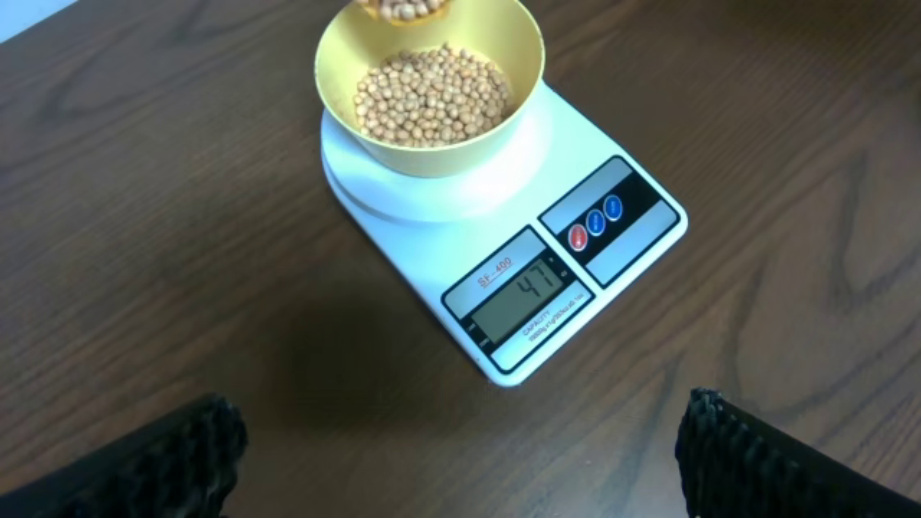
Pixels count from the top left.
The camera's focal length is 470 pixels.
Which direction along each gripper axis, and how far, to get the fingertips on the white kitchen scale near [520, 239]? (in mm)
Right: 32 mm, then down: 34 mm, then forward: 173 mm
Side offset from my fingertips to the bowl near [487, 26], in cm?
Right: 1.4 cm
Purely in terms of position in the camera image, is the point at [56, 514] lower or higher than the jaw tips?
Lower
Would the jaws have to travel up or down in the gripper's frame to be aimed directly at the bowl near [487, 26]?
Up
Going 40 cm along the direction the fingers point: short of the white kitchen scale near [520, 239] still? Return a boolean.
False
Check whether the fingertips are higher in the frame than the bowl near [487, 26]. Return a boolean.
False
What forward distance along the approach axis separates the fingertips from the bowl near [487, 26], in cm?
23.3 cm
